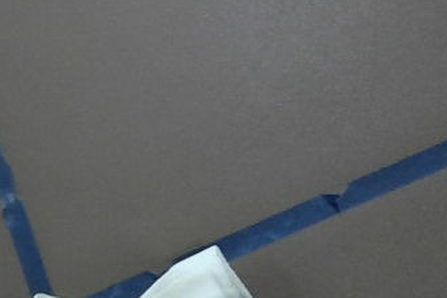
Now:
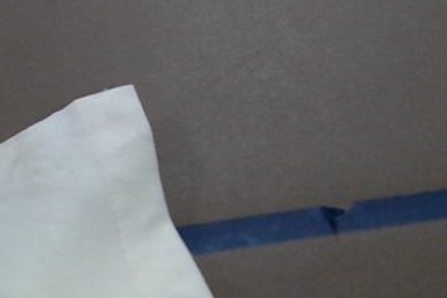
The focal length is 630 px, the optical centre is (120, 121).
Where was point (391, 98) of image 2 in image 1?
[361, 85]
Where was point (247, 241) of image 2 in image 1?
[270, 238]
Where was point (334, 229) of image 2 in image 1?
[337, 209]
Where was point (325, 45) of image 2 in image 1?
[297, 55]
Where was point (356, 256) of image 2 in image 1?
[358, 227]
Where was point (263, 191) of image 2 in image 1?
[274, 194]
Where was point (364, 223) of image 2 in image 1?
[360, 198]
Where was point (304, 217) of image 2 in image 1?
[311, 206]
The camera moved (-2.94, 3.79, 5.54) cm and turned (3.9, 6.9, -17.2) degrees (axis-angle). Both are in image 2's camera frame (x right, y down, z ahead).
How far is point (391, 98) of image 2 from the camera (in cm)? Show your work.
Same point in image 1: (361, 85)
Lens distortion: small
Corrected for the turn = (361, 85) rotated by (-3.9, -6.9, 17.2) degrees = (272, 187)
Parallax in x = 272 - 391 = -119 px
Pixels from centre = 272 - 120 = 152 px
Depth = (focal length · move right - pixels from centre · move ahead) / parallax = (630 · (-2.94) - 152 · 5.54) / (-119) = (-1852.2 - 842.08) / (-119) = -2694.28 / (-119) = 22.6 cm
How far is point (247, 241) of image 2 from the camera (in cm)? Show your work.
Same point in image 1: (270, 238)
Lens distortion: small
Corrected for the turn = (270, 238) rotated by (-3.9, -6.9, 17.2) degrees = (147, 308)
Parallax in x = 147 - 247 = -100 px
Pixels from centre = 147 - 120 = 27 px
Depth = (focal length · move right - pixels from centre · move ahead) / parallax = (630 · (-2.94) - 27 · 5.54) / (-100) = (-1852.2 - 149.58) / (-100) = -2001.78 / (-100) = 20.0 cm
